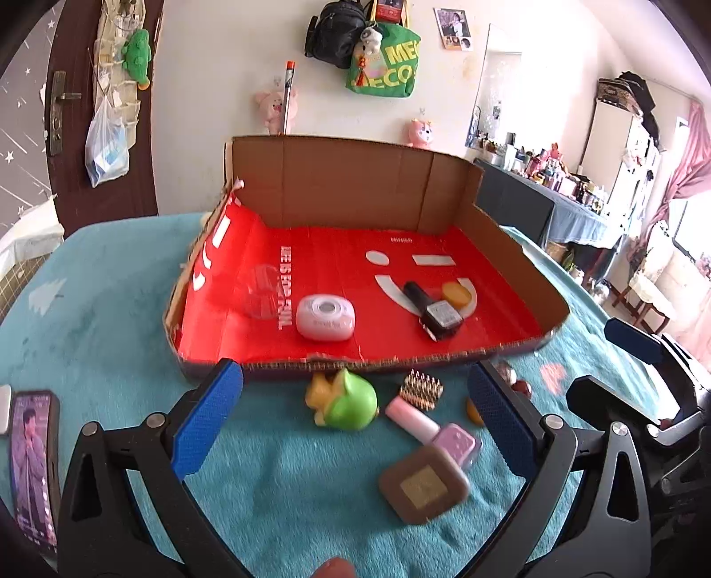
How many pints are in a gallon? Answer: Eight pints
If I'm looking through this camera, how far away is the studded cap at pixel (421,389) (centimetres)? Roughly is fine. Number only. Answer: 19
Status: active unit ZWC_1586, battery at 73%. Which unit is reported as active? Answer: The active unit is ZWC_1586.
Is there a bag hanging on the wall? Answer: Yes, there is.
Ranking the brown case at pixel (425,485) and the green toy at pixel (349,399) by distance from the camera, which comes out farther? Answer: green toy
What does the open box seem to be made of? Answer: It seems to be made of cardboard.
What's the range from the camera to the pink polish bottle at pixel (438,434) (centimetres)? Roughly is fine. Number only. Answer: 17
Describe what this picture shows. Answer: A gripper with blue pads reaches over a teal cloth holding small toys and cosmetic-like items, with an open red-lined box behind them in a lived-in room.
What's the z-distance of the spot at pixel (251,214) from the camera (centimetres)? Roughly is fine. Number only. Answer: 35
